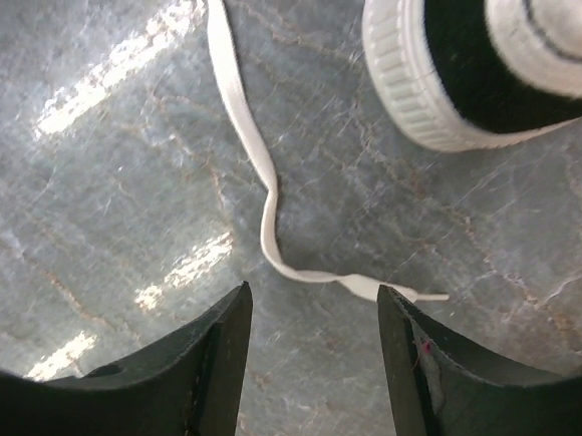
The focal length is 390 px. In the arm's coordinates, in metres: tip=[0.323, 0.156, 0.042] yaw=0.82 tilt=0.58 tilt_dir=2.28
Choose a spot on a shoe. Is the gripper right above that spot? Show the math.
Shoe: pixel (472, 74)
Going straight down, the gripper lands at: (310, 268)
Gap right in the image ≈ 0.038 m
Gap up in the image ≈ 0.074 m
Image right, in the arm's axes = (cos(yaw), sin(yaw)) = (cos(0.82), sin(0.82)) = (0.682, 0.731)
Image up, in the arm's axes = (-sin(yaw), cos(yaw)) = (-0.731, 0.682)
Move = gap right × image right + gap up × image up = 0.038 × (0.682, 0.731) + 0.074 × (-0.731, 0.682) = (-0.028, 0.078) m
New position = tip + move = (0.323, 0.156) + (-0.028, 0.078) = (0.295, 0.234) m
Length of the move = √((-0.028)² + 0.078²) = 0.083 m
Lined up (within 0.02 m)? 0.083 ≥ 0.02, so no
